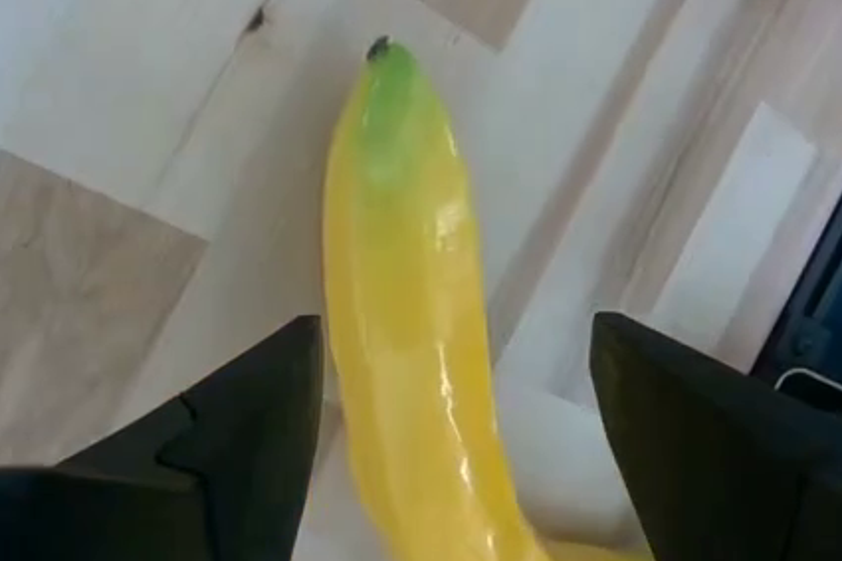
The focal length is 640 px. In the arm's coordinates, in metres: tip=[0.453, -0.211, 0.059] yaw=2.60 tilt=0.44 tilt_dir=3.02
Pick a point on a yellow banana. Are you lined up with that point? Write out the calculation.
Yellow banana: at (407, 334)
Spot straight below the gripper: (388, 298)
Offset right in the picture ≈ 0.004 m
Offset up in the picture ≈ -0.008 m
Picture right, in the arm's axes = (cos(yaw), sin(yaw)) = (cos(2.60), sin(2.60)) = (-0.857, 0.516)
Picture up, in the arm's axes = (-sin(yaw), cos(yaw)) = (-0.516, -0.857)
Move = offset right · picture right + offset up · picture up = 0.004 · (-0.857, 0.516) + (-0.008) · (-0.516, -0.857) = (0.001, 0.009) m
Target = tip + move = (0.453, -0.211) + (0.001, 0.009) = (0.454, -0.202) m
Length of the move = √(0.001² + 0.009²) = 0.009 m
Lined up (within 0.02 m)? 0.009 < 0.02, so yes
